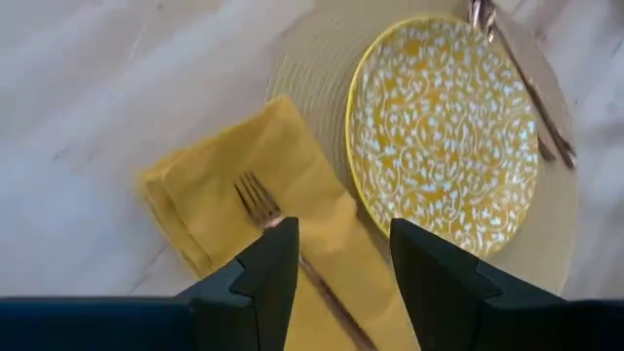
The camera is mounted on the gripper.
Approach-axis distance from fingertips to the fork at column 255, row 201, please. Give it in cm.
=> That'd be 10.3 centimetres.
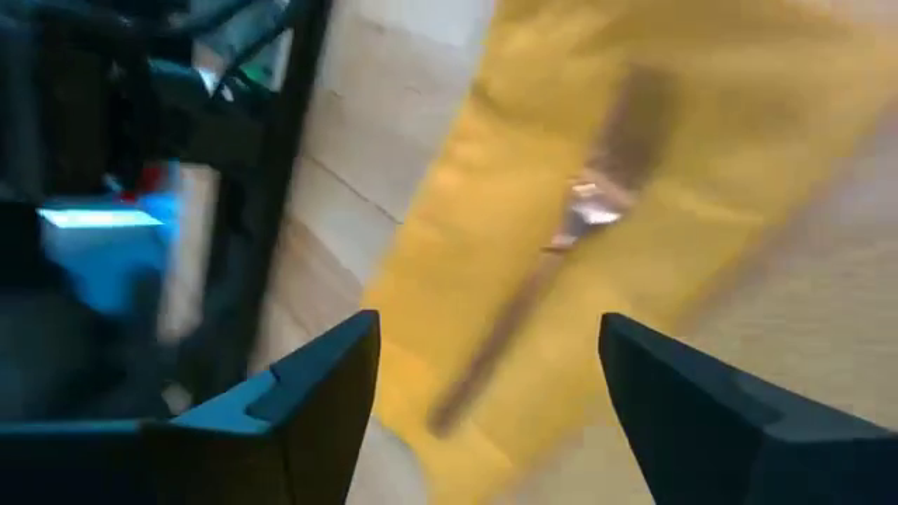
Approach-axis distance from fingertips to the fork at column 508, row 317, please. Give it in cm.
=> That'd be 6.7 centimetres.
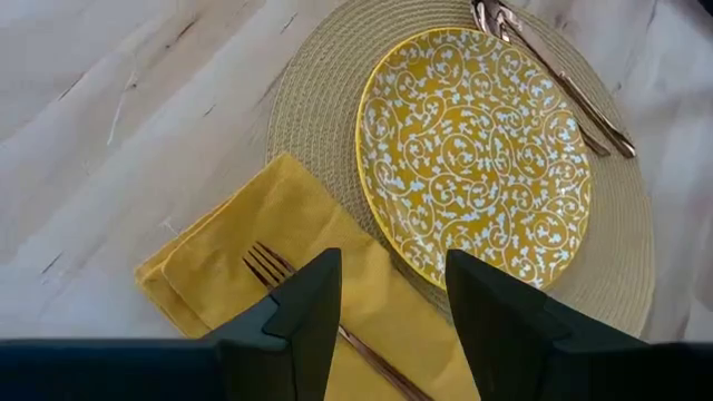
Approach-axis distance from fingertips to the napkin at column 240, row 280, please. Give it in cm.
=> That'd be 8.6 centimetres.
